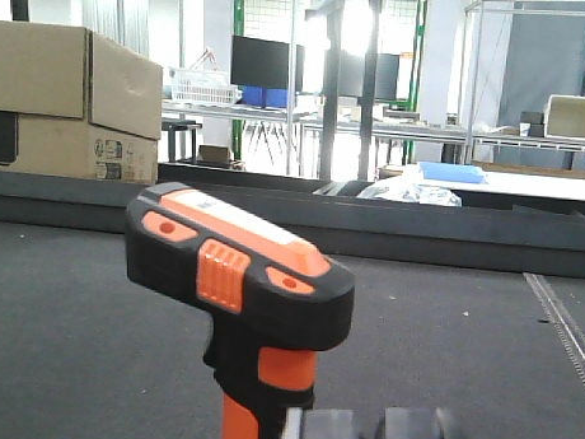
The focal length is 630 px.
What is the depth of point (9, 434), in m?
0.434
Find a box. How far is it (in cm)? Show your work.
Pixel: (79, 92)
Opposite edges: (54, 174), (64, 25)
Apparent size = sqrt((64 - 54)^2 + (174 - 25)^2) = 149 px
Actual size: about 21.7 cm
Distance from the camera = focal length * actual size / apparent size = 630 * 21.7 / 149 = 91.8 cm
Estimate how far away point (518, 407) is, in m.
0.525
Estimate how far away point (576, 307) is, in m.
0.793
